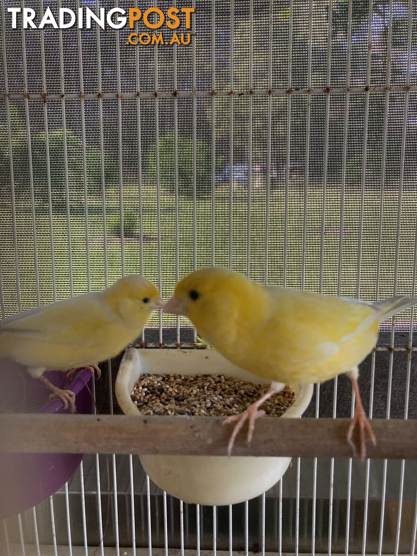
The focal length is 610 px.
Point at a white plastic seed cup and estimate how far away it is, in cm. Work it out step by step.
Pixel: (197, 467)
Edge pixels: (132, 347), (252, 497)
Size in the image = sqrt((252 - 132)**2 + (497 - 347)**2) = 192 px
Actual size ~ 10.3 cm
Distance from the camera = focal length * actual size / size in the image = 610 * 10.3 / 192 = 32.7 cm
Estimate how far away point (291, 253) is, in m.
0.400
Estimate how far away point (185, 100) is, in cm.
37.4
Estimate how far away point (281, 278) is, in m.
0.400
